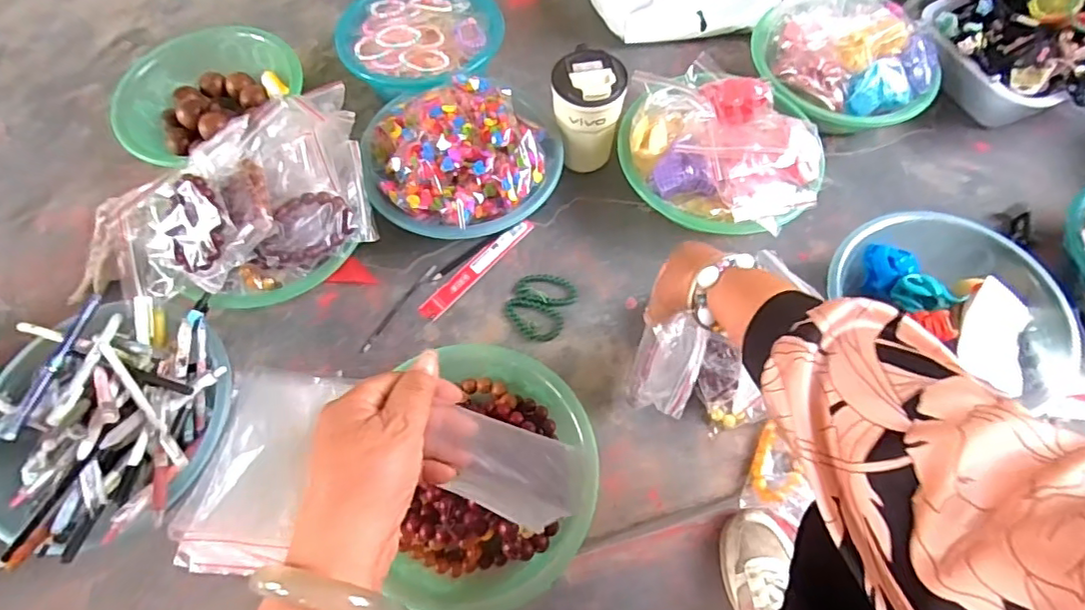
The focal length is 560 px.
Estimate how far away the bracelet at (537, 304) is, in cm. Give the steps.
Opposite edges: (554, 275), (524, 337)
Physical span ≈ 8.1 cm
Apparent span = √((554 − 524)² + (337 − 275)²) = 69 px
Distance from the camera = focal length × physical span / apparent span = 560 × 8.1 / 69 = 65.7 cm
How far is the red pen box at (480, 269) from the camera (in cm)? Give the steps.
Opposite edges: (424, 317), (527, 220)
Physical span ≈ 17.1 cm
Apparent span = √((527 − 424)² + (317 − 220)²) = 141 px
Distance from the camera = focal length × physical span / apparent span = 560 × 17.1 / 141 = 67.9 cm
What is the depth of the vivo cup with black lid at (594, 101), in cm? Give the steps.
Opposite edges: (599, 49), (572, 171)
Physical span ≈ 15.3 cm
Apparent span = √((599 − 572)² + (171 − 49)²) = 125 px
Distance from the camera = focal length × physical span / apparent span = 560 × 15.3 / 125 = 68.5 cm
